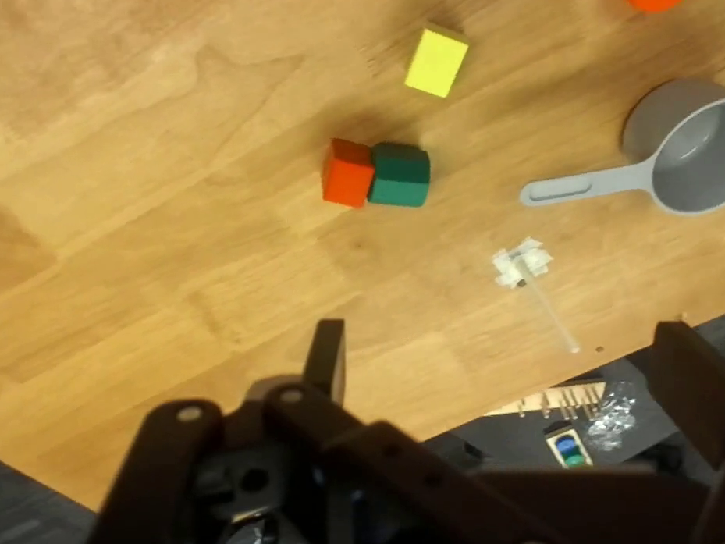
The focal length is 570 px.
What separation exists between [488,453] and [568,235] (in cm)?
72.8

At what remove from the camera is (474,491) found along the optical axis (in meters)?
0.080

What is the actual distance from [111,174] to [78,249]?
71mm

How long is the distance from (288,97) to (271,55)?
28mm

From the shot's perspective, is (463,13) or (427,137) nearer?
(463,13)

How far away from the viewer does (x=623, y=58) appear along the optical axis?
14.96 inches

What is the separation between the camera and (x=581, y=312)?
523 millimetres

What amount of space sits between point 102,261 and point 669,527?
0.436 meters

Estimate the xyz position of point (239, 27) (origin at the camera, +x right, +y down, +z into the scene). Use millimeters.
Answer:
(-73, -147, 349)

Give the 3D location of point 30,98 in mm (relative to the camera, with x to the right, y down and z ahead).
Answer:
(-205, -107, 364)

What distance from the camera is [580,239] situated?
0.471m

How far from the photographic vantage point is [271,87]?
37.3cm

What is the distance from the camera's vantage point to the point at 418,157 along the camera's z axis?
15.43 inches

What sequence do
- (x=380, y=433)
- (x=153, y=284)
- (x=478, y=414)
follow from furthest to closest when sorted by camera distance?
(x=478, y=414) → (x=153, y=284) → (x=380, y=433)

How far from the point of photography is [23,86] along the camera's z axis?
0.359 m

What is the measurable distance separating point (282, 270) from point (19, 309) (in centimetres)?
20.5

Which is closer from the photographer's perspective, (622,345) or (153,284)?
(153,284)

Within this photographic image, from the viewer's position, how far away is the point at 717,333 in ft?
5.346

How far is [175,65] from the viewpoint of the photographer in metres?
0.359

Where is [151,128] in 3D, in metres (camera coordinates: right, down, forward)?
(-0.137, -0.094, 0.382)

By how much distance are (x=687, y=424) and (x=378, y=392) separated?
442mm

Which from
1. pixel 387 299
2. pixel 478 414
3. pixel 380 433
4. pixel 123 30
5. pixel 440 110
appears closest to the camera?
pixel 380 433

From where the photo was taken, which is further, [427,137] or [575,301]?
[575,301]
